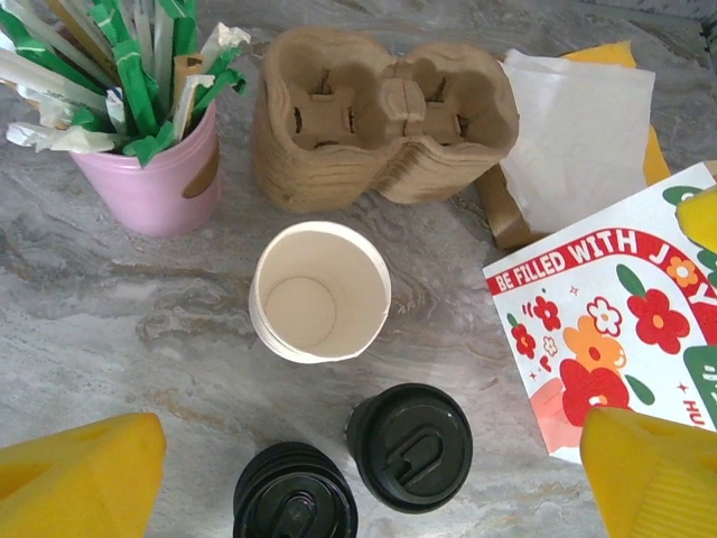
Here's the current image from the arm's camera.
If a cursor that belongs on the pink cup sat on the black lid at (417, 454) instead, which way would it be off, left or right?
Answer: Right.
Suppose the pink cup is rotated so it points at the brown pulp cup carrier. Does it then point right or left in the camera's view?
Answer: Right.
